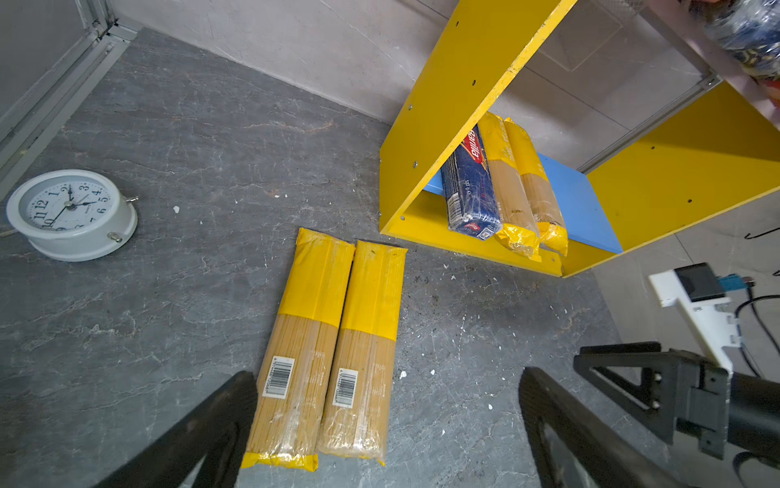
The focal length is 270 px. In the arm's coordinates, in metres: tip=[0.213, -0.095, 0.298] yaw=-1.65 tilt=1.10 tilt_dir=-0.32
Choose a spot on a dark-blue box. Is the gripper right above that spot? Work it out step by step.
Dark-blue box: at (473, 185)
Where the gripper would land: (285, 413)
Offset right in the picture ≈ 0.173 m
Offset up in the picture ≈ 0.236 m
Picture right, in the arm's axes = (cos(yaw), sin(yaw)) = (cos(-1.65), sin(-1.65)) = (-0.079, -0.997)
Picture up, in the arm's axes = (-sin(yaw), cos(yaw)) = (0.997, -0.079)
Move = offset right × picture right + offset up × picture up = 0.173 × (-0.079, -0.997) + 0.236 × (0.997, -0.079) = (0.222, -0.191) m
Target = tip + move = (0.213, -0.095) + (0.222, -0.191) = (0.435, -0.286) m
Distance to move = √(0.222² + (-0.191)²) = 0.293 m
Lined up (within 0.02 m)? 0.293 ≥ 0.02, so no
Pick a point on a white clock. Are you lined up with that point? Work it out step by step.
White clock: at (71, 210)
Where the gripper would land: (285, 413)
Offset right in the picture ≈ -0.249 m
Offset up in the picture ≈ 0.169 m
Picture right, in the arm's axes = (cos(yaw), sin(yaw)) = (cos(-1.65), sin(-1.65)) = (-0.079, -0.997)
Picture up, in the arm's axes = (-sin(yaw), cos(yaw)) = (0.997, -0.079)
Move = offset right × picture right + offset up × picture up = -0.249 × (-0.079, -0.997) + 0.169 × (0.997, -0.079) = (0.188, 0.235) m
Target = tip + move = (0.213, -0.095) + (0.188, 0.235) = (0.401, 0.140) m
Distance to move = √(0.188² + 0.235²) = 0.301 m
Lined up (within 0.02 m)? 0.301 ≥ 0.02, so no
